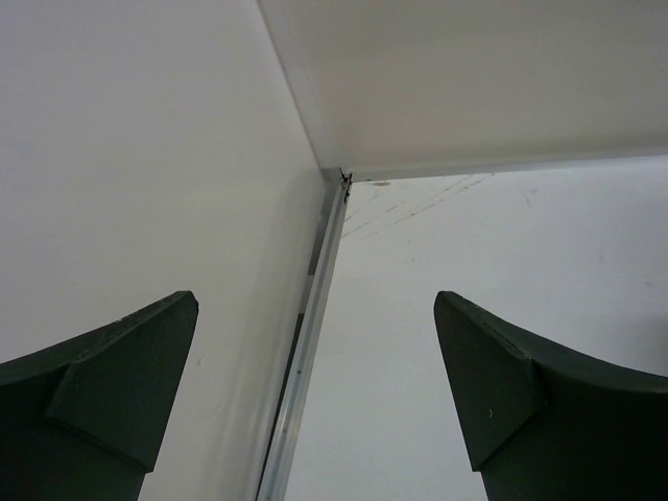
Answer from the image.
I want to know how far pixel 225,449 is from pixel 518,149. In cm, please. The distance is about 63 cm.
Of pixel 378,147 and pixel 225,449, is the latter farther from the camera? Write 1 for yes and 0 for no. 0
Relative to pixel 179,371, how far back does pixel 391,283 sit? In cm, please. I'd say 48 cm.
Estimate the camera's range to pixel 529,105. In cm, please. Somewhere near 61 cm.
What's the distance from my viewpoint to pixel 518,149? In cm, please. About 68 cm from the camera.
How far is pixel 347,223 from me, looking through this camera? In cm, please. The depth is 71 cm.
How far from pixel 179,371 is pixel 347,223? In cm, please. The distance is about 59 cm.
Length of the straight line joining pixel 378,147 and pixel 529,105? In cm, please. 25 cm
